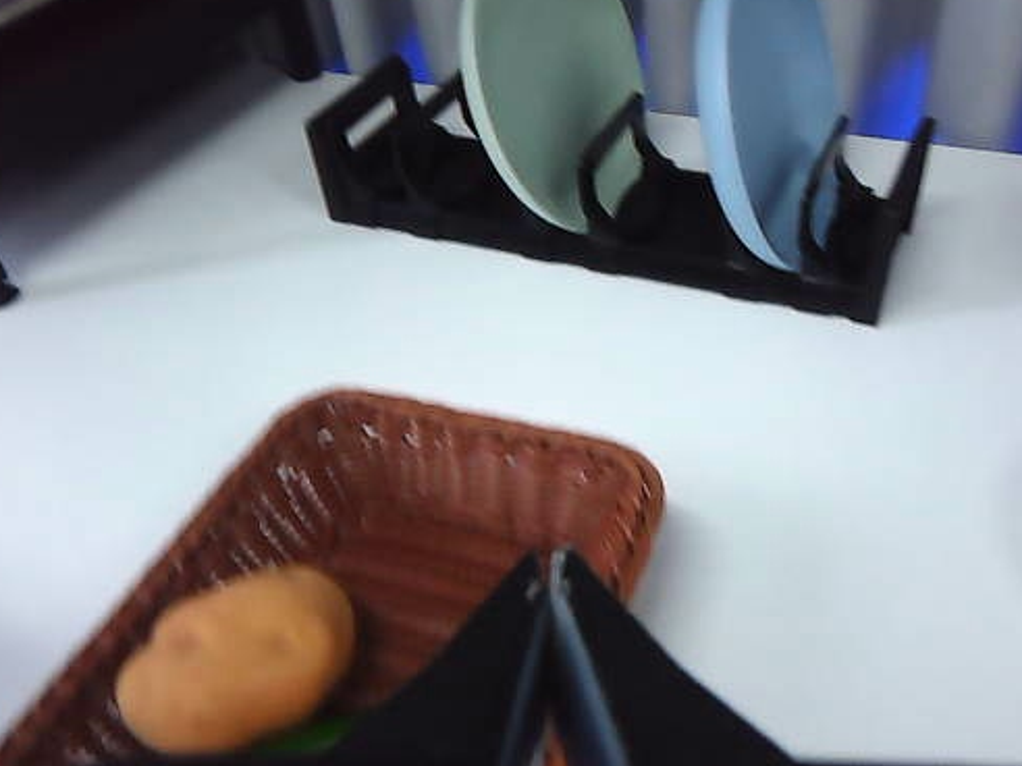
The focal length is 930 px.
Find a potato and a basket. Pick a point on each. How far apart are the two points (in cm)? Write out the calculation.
Potato: pixel (239, 657), depth ≈ 34.7 cm
Basket: pixel (433, 505), depth ≈ 46.6 cm
Offset across the image ≈ 7.0 cm
Depth offset = 46.6 - 34.7 = 11.9 cm
Straight-line distance = √(offset across the image² + depth offset²) = √(7.0² + 11.9²) = 13.8 cm
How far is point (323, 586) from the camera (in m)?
0.386
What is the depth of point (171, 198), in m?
0.769
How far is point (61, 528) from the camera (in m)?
0.506
